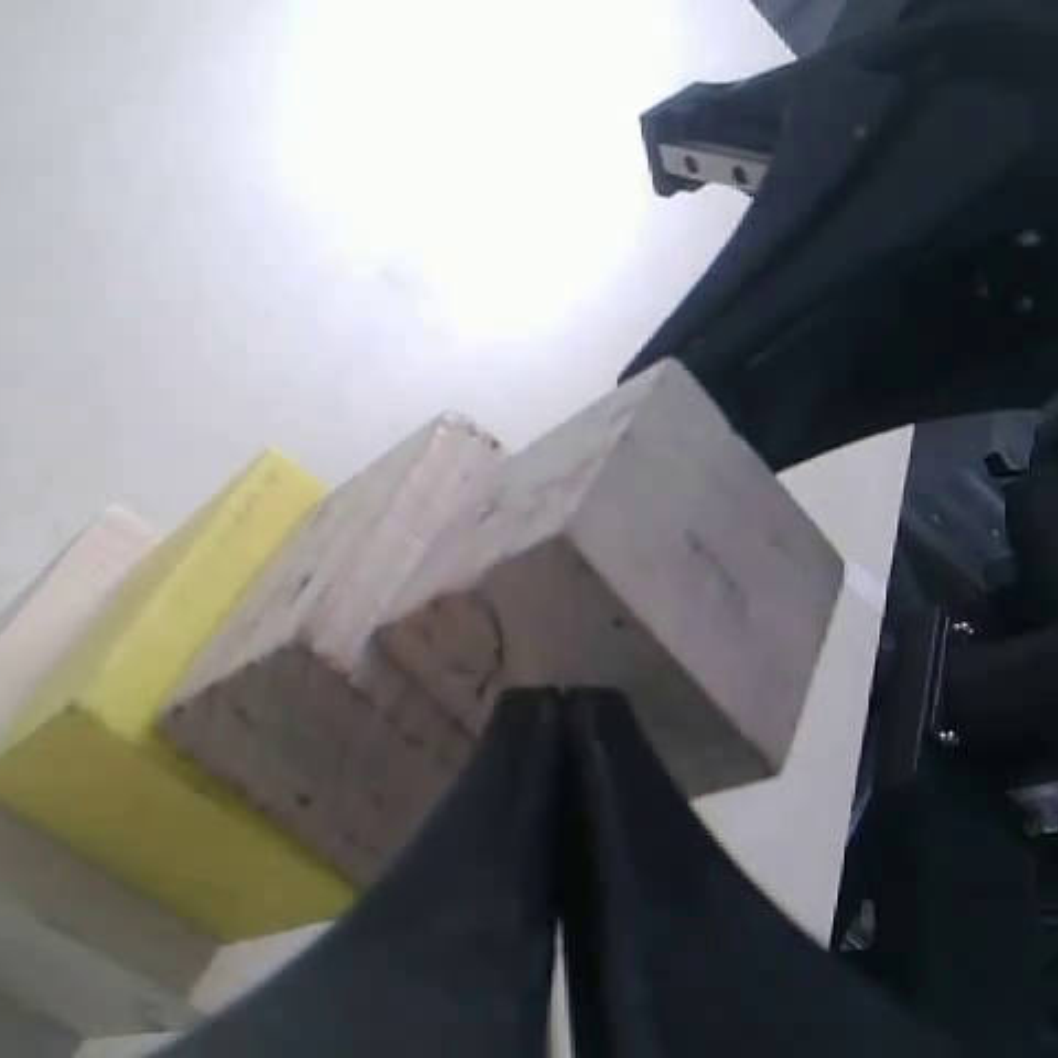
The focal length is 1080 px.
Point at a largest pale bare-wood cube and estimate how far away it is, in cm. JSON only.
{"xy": [635, 556], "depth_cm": 12.2}
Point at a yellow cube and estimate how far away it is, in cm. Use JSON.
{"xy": [87, 770], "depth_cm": 18.1}
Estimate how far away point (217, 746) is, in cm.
16.7
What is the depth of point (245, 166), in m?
0.405
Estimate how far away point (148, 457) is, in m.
0.336
